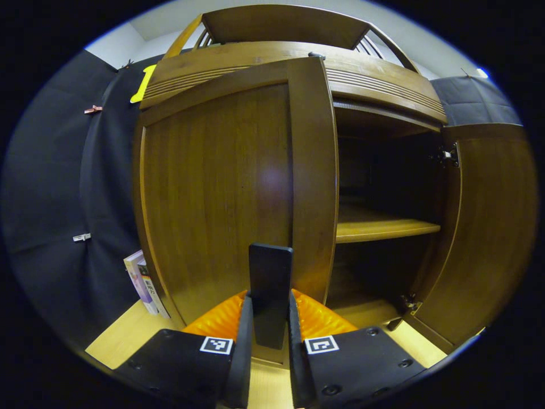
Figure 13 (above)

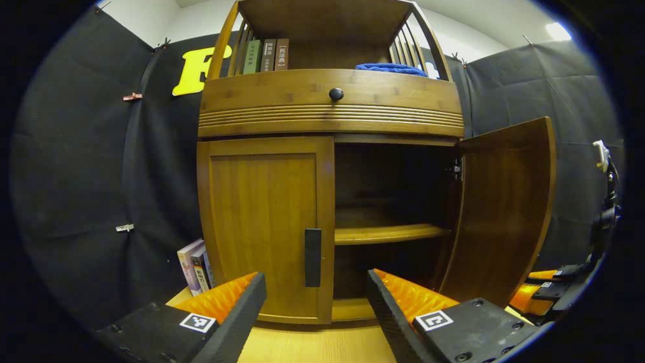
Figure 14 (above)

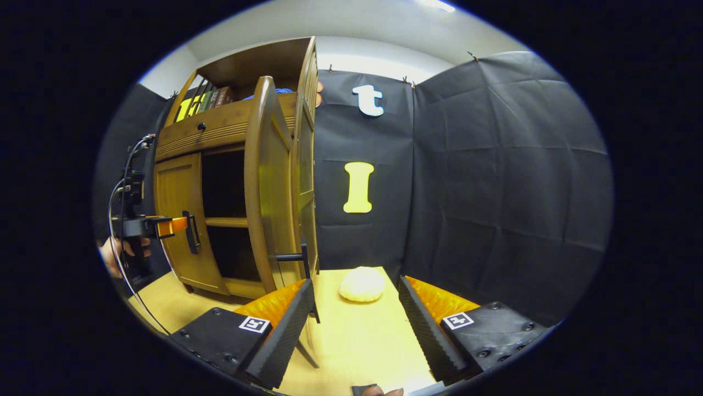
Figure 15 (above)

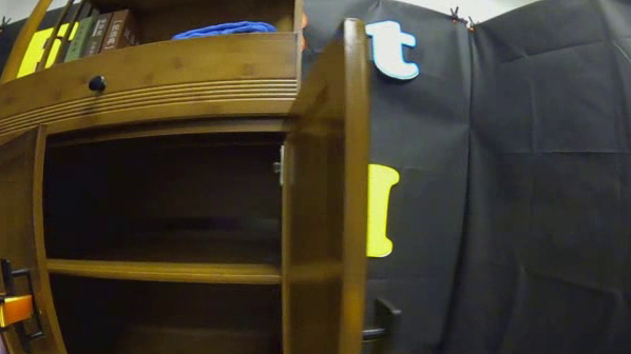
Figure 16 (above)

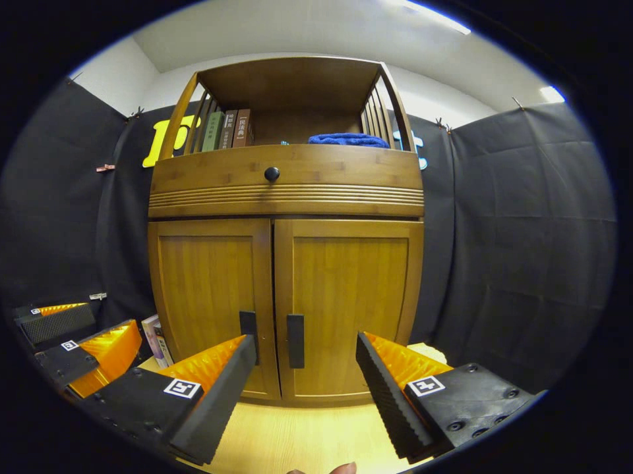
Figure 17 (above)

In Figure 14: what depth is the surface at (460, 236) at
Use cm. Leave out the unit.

33.3

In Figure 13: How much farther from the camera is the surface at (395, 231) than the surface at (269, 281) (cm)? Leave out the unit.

12.8

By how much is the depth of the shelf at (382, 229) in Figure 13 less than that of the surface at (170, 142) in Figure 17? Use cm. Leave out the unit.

11.6

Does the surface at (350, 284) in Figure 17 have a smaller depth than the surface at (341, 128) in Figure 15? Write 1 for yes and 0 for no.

1

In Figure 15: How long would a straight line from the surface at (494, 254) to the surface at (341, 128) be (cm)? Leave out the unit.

113.5

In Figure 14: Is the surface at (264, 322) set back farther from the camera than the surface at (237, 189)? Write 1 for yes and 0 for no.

1

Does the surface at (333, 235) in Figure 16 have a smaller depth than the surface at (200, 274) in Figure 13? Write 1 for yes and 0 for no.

1

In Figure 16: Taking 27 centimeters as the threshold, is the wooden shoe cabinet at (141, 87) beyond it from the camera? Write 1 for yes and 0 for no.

1

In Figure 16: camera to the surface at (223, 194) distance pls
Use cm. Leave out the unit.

72.1

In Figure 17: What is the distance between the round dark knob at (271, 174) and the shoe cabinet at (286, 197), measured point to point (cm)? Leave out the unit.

5.3

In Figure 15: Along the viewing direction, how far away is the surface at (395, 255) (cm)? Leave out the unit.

118.3

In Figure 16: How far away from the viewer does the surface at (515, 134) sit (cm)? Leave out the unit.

97.7

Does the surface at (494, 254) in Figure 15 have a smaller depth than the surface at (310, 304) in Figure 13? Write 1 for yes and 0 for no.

0

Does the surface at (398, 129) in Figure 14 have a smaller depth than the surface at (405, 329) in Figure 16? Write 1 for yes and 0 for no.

1

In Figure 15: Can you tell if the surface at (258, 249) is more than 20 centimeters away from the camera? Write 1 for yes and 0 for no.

0

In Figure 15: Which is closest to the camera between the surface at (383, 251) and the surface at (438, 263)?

surface at (438, 263)

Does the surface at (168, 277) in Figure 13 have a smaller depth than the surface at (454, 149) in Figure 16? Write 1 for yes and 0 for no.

1

